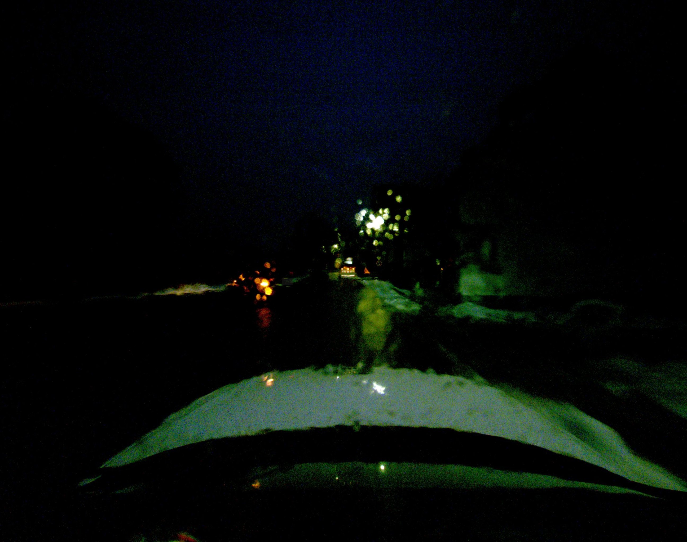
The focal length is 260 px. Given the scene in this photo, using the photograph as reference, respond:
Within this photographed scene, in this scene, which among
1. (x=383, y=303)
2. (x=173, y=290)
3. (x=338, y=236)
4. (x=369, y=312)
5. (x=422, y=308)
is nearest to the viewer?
(x=369, y=312)

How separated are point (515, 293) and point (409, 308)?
13.7 feet

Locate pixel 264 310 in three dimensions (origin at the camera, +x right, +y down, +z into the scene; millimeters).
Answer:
(-3197, 1557, 9800)

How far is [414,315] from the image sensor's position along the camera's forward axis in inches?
328

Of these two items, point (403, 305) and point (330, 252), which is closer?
point (403, 305)

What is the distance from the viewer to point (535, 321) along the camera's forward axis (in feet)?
26.0

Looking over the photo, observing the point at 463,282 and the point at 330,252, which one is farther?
the point at 330,252

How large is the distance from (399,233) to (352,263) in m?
8.95

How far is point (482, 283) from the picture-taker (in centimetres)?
1003

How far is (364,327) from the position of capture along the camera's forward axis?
23.0 feet

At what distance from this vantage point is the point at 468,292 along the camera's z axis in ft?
33.1

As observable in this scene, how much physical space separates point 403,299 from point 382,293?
3.30 meters

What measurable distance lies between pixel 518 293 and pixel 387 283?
43.1 ft

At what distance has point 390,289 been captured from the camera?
55.4 feet

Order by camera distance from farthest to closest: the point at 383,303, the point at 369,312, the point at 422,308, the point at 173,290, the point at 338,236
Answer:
the point at 338,236 → the point at 173,290 → the point at 383,303 → the point at 422,308 → the point at 369,312

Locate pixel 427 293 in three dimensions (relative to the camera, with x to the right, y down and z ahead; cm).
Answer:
(473, 144, 1524)

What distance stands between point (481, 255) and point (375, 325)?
5.81m

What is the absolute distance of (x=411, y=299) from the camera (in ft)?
38.9

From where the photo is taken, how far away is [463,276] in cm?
1013

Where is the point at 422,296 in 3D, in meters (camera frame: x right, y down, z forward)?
(3.95, 1.42, 13.63)

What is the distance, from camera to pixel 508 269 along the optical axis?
9985mm

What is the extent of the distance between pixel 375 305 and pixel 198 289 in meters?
18.6

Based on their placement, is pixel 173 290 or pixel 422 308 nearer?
pixel 422 308
